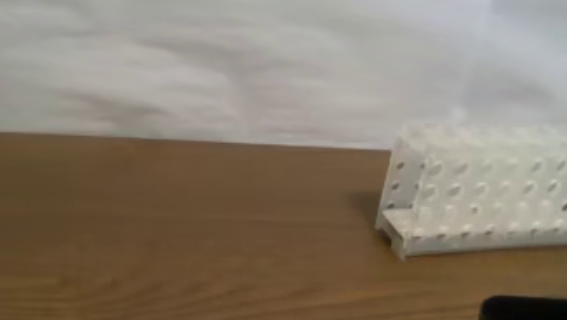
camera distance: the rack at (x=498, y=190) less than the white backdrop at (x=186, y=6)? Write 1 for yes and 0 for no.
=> 1
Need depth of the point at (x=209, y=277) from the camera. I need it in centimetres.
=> ~41.1 cm
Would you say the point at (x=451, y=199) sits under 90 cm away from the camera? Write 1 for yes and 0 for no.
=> 1
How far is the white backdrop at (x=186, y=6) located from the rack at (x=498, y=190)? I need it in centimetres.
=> ~33.7 cm
